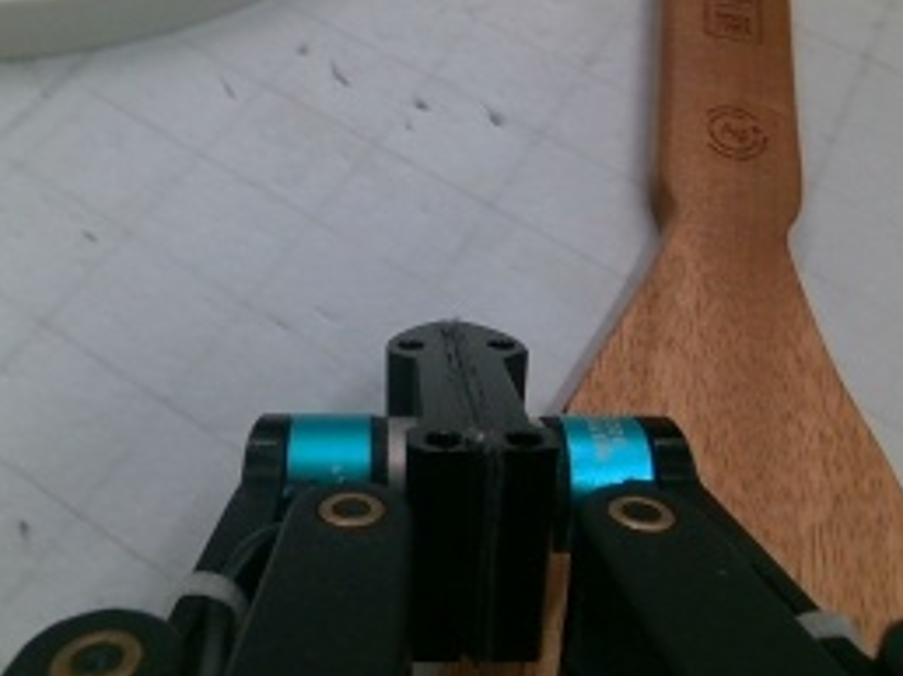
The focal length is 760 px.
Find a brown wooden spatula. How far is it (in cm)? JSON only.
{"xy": [712, 362], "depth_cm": 11.8}
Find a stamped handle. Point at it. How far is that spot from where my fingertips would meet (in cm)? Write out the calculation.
Where the fingertips would meet: at (439, 404), depth ~ 11.4 cm
Stamped handle: at (726, 169), depth ~ 13.6 cm
Ahead = object depth - fingertip depth = 13.6 - 11.4 = 2.2 cm
Right of the fingertips ~ 5.4 cm
Down from the fingertips ~ -4.0 cm
Straight-line distance = sqrt(ahead**2 + right**2 + down**2) = sqrt(2.2**2 + 5.4**2 + (-4.0)**2) = 7.1 cm
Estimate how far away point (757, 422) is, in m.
0.115
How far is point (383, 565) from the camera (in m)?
0.055
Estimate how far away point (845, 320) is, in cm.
12.7
